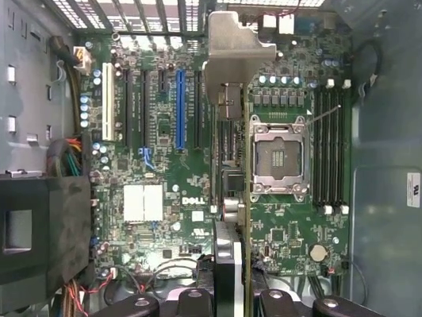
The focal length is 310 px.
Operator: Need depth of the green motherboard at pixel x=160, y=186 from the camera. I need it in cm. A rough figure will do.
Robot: 36
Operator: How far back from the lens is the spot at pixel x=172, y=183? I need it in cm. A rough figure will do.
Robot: 37
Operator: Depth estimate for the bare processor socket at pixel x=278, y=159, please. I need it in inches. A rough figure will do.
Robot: 15
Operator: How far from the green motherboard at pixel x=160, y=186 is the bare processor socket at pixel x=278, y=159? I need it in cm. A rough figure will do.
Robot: 14
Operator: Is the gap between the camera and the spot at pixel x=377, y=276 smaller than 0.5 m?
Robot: Yes
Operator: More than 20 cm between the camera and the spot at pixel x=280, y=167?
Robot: Yes
